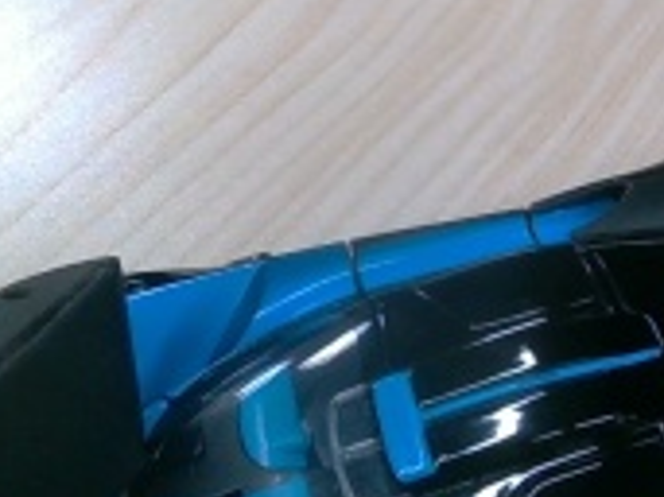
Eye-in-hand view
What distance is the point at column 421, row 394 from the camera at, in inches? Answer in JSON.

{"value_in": 3.5}

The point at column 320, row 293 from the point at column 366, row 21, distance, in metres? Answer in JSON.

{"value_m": 0.084}

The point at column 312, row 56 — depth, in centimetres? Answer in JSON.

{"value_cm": 16.6}

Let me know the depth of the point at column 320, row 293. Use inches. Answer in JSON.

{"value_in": 4.2}

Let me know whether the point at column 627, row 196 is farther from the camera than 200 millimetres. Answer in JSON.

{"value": false}

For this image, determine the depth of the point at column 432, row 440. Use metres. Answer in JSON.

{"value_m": 0.087}

